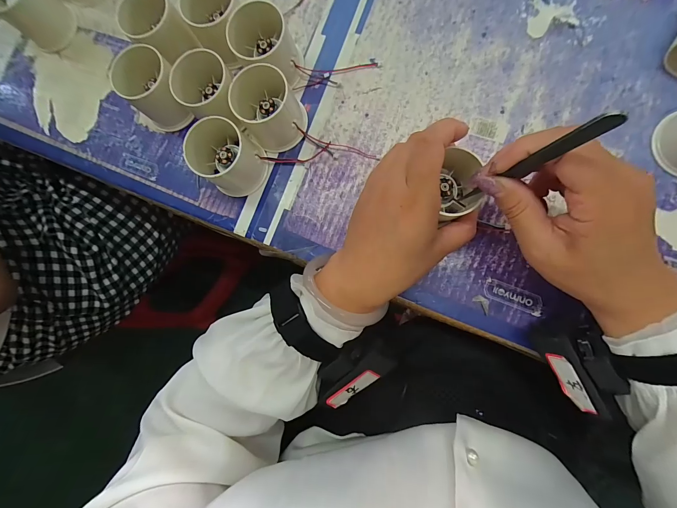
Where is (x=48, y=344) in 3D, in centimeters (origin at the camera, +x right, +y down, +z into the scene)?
(-42.7, 13.4, 45.2)

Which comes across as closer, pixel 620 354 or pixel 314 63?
pixel 620 354

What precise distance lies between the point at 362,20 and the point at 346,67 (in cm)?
4.8

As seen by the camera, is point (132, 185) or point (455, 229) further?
point (132, 185)

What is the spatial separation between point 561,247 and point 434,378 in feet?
0.55

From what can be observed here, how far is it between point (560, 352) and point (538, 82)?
0.23 metres

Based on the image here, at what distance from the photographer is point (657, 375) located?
188mm

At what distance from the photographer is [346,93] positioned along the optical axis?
0.29 metres

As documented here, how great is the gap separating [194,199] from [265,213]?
0.246 feet

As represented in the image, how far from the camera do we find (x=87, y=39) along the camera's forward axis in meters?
0.34

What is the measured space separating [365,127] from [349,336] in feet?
0.62

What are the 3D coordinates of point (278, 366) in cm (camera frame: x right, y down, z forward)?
(-4.6, 8.6, 23.5)

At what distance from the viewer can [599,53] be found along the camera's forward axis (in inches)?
10.31

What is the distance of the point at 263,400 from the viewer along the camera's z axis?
0.23 m

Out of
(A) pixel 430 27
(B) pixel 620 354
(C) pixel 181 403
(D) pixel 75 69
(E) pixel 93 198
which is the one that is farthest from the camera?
(E) pixel 93 198

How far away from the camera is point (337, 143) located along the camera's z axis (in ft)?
0.94

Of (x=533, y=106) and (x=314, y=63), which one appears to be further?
(x=314, y=63)

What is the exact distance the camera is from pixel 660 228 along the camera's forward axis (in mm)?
246

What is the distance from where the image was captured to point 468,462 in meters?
0.20

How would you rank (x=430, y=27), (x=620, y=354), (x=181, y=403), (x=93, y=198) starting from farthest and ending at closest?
1. (x=93, y=198)
2. (x=430, y=27)
3. (x=181, y=403)
4. (x=620, y=354)

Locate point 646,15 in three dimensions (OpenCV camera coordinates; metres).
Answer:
(0.258, -0.200, 0.258)

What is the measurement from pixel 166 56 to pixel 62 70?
0.535ft

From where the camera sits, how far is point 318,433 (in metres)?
0.30
